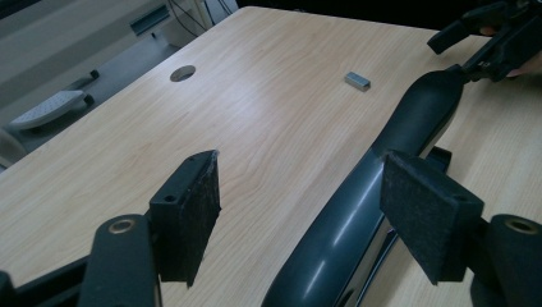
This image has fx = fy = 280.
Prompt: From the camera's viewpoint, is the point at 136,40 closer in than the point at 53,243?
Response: Nope

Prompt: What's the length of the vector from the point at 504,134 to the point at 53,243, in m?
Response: Approx. 0.498 m

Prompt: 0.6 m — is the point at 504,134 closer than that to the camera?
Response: Yep

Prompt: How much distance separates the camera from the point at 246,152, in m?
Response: Approx. 0.338 m

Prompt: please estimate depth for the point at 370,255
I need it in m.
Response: Approx. 0.161 m

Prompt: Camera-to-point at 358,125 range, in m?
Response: Approx. 0.323 m

